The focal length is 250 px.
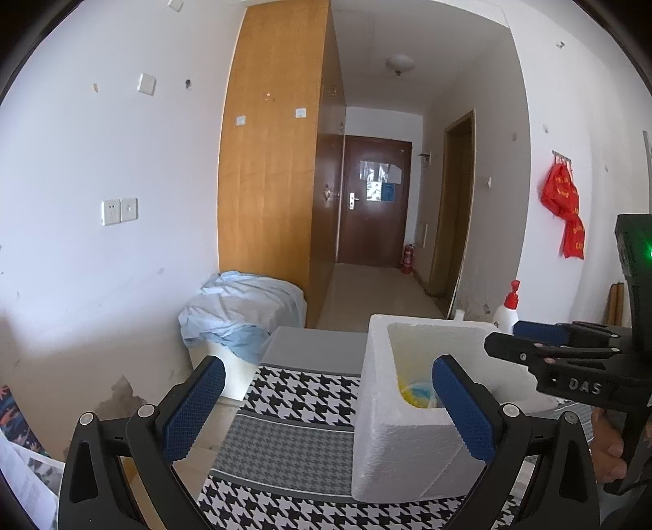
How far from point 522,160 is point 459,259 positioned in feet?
4.082

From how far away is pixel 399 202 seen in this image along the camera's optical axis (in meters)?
3.620

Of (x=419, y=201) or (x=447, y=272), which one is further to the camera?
(x=419, y=201)

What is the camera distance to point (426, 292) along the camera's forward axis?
2.995m

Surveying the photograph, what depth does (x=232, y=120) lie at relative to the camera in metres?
1.185

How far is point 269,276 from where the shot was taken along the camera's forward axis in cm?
149.5

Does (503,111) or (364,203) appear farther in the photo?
(364,203)

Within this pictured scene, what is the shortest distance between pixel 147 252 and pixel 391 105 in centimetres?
368.9

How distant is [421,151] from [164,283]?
3807 millimetres

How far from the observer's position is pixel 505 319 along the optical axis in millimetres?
377

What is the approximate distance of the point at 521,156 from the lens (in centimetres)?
105.9

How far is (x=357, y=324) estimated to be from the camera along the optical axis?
2.155 meters

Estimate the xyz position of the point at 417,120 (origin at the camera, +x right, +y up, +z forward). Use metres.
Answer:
(1.395, 2.550, 3.150)

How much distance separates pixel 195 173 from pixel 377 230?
3085 mm

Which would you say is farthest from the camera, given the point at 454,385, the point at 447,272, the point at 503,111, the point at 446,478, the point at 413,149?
the point at 413,149

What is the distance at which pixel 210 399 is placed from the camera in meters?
0.089

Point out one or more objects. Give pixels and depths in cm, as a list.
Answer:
- houndstooth table cover (302, 391): 38.7 cm

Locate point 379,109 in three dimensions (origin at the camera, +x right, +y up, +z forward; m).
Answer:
(0.801, 2.702, 3.164)
